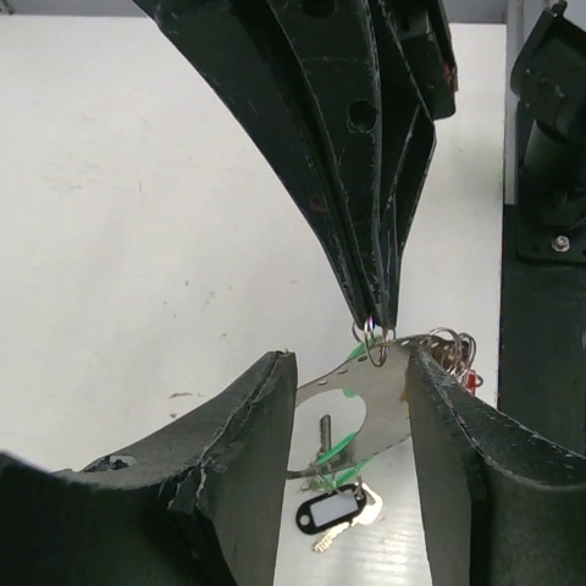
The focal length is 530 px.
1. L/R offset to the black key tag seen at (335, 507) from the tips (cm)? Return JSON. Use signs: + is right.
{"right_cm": -1.2}
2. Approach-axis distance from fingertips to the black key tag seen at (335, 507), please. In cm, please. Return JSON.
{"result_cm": 3.4}
